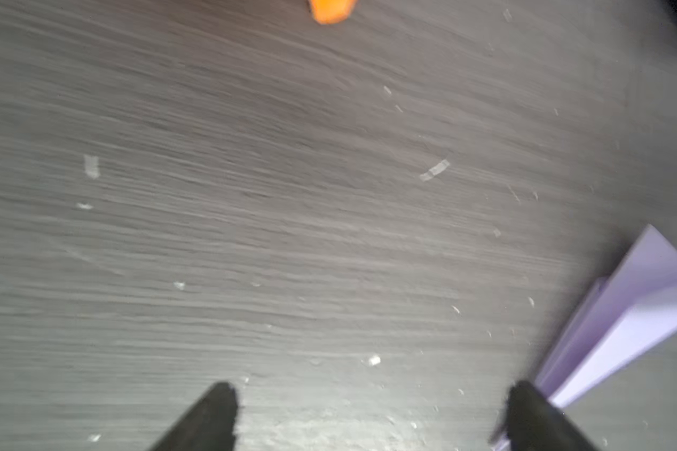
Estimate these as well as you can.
Input: How far in front of the tool tip does the paper plane at (x=631, y=326) sit along the approach axis, ignoring sideways offset?
Output: About 13 centimetres
Input: Is the paper plane at (x=631, y=326) left or right of the gripper, and by how much?
Output: Right by 19 centimetres
